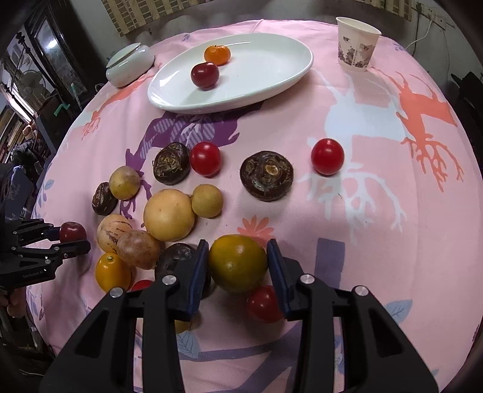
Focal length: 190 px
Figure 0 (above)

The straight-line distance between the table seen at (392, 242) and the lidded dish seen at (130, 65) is five hundred sixty-two millimetres.
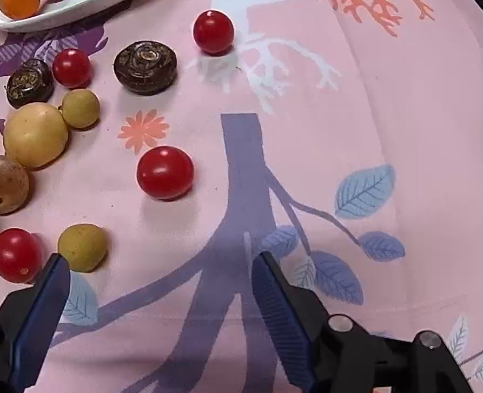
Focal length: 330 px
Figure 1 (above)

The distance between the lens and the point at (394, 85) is two hundred eleven millimetres.
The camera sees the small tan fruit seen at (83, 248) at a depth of one hundred fifty-six millimetres.
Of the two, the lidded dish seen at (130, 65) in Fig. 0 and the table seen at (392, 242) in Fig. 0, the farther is the lidded dish.
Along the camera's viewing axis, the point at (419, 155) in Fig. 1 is one hundred ninety-two millimetres out.
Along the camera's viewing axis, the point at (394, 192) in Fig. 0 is one hundred twenty-six millimetres out.
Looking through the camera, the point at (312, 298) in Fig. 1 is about ninety-seven millimetres away.
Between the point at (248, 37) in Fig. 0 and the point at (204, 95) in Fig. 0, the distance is one hundred eighty-four millimetres.
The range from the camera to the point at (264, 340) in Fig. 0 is one hundred eleven millimetres.
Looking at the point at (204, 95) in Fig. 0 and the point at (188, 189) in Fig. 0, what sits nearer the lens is the point at (188, 189) in Fig. 0.
